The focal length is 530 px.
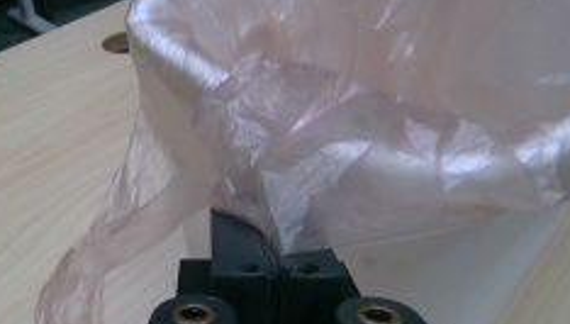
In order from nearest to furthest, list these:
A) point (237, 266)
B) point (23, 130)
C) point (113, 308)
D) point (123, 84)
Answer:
1. point (237, 266)
2. point (113, 308)
3. point (23, 130)
4. point (123, 84)

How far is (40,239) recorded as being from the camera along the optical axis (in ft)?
0.946

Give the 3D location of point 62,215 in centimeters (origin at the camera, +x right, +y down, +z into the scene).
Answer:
(-13.5, 3.2, 30.5)

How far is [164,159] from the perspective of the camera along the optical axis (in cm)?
18.2

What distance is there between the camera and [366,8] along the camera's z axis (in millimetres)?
211

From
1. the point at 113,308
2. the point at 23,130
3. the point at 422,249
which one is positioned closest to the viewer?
the point at 422,249

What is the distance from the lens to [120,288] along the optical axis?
264mm

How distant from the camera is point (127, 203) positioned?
0.184 m

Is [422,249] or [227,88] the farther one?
[422,249]

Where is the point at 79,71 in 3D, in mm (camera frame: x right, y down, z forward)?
(-180, -79, 450)

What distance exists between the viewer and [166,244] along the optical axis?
29.0 cm

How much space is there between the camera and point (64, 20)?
217.0 centimetres

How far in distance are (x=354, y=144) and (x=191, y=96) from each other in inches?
1.82

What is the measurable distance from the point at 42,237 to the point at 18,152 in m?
0.095

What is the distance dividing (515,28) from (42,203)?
26.7cm

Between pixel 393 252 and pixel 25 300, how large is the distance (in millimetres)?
199

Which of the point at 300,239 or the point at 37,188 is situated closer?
the point at 300,239

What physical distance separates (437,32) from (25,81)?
0.359 metres

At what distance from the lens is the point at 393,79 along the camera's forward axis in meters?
0.214

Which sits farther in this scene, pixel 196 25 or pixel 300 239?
pixel 196 25

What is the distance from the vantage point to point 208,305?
7.4 cm

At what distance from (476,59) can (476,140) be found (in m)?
0.111

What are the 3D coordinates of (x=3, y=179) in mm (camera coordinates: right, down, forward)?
(-187, 11, 331)
